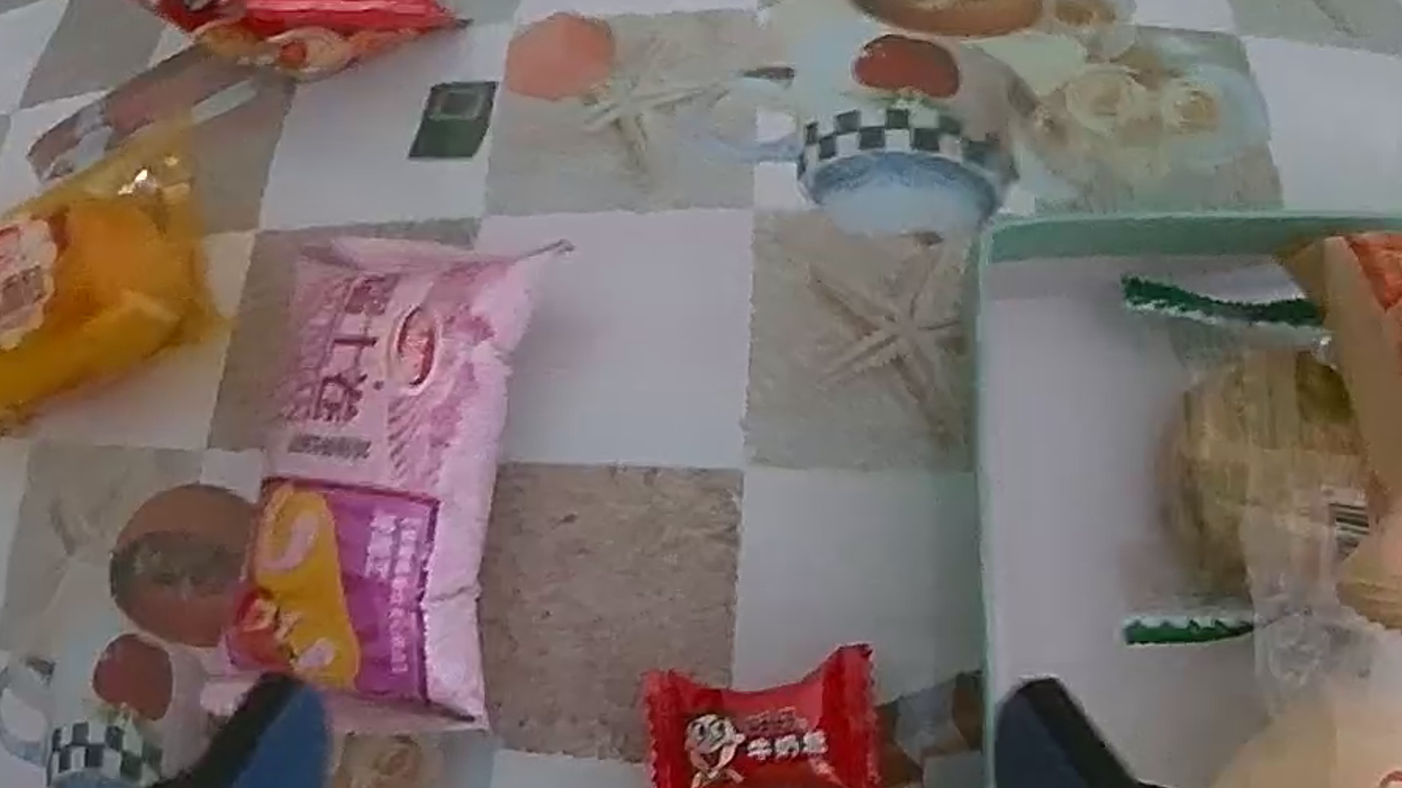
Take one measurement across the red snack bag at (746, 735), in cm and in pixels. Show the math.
Actual size ≈ 4.1 cm
Edges: (650, 747), (875, 721)
Size in the image = √((875 - 650)² + (747 - 721)²) = 226 px
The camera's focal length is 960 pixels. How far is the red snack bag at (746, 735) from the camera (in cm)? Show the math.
Distance = focal length × actual size / size in the image = 960 × 4.1 / 226 = 17.4 cm
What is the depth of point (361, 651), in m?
0.166
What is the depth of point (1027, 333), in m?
0.187
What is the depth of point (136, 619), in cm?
20.8
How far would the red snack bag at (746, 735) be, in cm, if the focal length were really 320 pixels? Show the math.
Distance = focal length × actual size / size in the image = 320 × 4.1 / 226 = 5.8 cm
